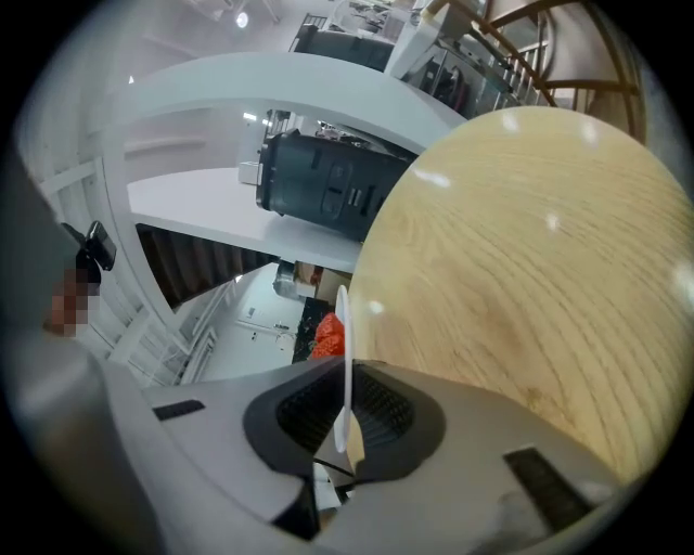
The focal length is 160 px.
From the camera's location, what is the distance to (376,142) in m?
0.95

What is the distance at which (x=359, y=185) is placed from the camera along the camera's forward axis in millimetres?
878

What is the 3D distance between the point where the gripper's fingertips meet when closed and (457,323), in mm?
106

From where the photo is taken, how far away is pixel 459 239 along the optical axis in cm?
14.5

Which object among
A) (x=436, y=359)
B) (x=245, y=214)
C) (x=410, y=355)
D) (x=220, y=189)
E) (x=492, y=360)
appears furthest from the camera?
(x=220, y=189)

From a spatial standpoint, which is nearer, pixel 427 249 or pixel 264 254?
pixel 427 249

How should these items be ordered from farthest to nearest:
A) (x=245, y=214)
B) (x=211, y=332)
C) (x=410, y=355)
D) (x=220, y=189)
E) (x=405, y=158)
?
(x=211, y=332) → (x=220, y=189) → (x=245, y=214) → (x=405, y=158) → (x=410, y=355)

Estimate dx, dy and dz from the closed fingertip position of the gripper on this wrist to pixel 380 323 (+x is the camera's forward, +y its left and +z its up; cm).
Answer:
(16.6, -6.1, -3.1)

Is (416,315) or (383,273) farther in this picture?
(383,273)

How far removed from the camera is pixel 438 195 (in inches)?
7.36

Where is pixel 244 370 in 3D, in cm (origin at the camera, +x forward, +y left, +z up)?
(254.9, 195.8, -180.4)

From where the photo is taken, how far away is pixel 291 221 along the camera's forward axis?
127.4 cm

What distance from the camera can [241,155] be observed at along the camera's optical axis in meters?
4.16

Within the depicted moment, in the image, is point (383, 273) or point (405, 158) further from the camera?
point (405, 158)

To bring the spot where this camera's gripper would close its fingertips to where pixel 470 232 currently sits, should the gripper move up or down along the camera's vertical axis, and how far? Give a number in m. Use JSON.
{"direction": "up", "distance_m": 0.093}

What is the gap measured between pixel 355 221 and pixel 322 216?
20.9 centimetres

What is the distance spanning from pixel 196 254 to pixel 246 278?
237.3 centimetres

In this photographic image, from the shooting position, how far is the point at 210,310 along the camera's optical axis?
247.0 centimetres

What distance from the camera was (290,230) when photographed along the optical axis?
115.9 centimetres

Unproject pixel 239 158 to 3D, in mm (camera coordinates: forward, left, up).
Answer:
(4179, 3613, 3846)

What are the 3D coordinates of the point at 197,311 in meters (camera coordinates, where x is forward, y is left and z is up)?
(2.155, 2.519, -0.618)

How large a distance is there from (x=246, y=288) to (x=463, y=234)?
14.768ft

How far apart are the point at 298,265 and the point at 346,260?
730 millimetres

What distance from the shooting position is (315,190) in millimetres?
896

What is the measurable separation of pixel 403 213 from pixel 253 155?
6.53 m

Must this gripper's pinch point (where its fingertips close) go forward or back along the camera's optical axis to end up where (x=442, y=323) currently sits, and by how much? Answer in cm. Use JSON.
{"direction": "forward", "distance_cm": 3.6}

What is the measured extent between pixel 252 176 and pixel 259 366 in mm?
3232
